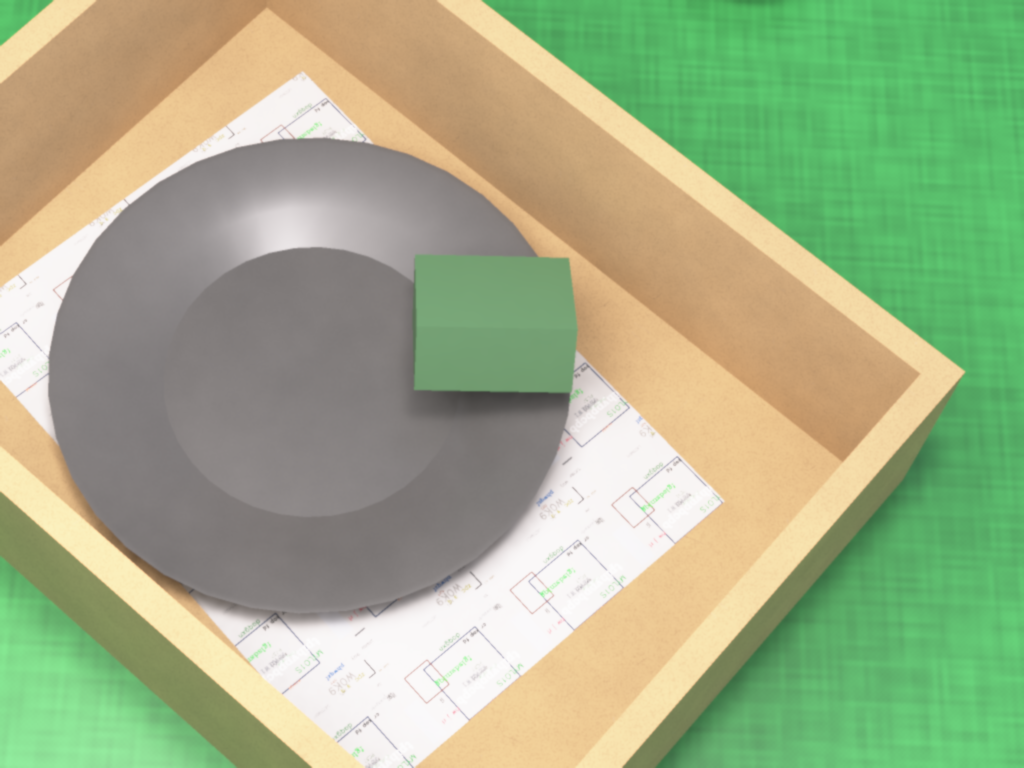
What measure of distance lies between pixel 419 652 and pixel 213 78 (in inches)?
12.10

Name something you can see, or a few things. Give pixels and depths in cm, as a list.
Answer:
- plate [289,380]: 105.1 cm

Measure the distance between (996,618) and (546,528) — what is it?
0.675ft

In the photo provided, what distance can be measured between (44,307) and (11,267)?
2.6cm

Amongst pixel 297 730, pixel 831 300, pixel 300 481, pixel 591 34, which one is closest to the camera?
pixel 297 730

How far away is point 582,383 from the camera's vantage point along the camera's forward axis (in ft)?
3.488

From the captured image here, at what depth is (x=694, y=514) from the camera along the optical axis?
104.0 centimetres

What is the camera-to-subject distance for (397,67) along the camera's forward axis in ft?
3.550

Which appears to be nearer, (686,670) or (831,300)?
(686,670)

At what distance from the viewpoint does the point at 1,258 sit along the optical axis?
1.072 m

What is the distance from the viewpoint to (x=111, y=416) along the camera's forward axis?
40.52 inches

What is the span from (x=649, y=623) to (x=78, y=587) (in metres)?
0.252

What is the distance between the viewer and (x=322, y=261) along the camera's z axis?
3.532 ft

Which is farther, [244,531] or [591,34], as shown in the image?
[591,34]

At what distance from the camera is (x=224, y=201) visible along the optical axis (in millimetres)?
1076

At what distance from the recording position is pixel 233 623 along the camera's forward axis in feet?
3.300

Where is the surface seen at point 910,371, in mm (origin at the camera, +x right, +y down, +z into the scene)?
(165, -5, 950)

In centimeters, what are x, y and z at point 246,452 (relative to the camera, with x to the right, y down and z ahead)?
(-11.9, 3.1, 103.5)
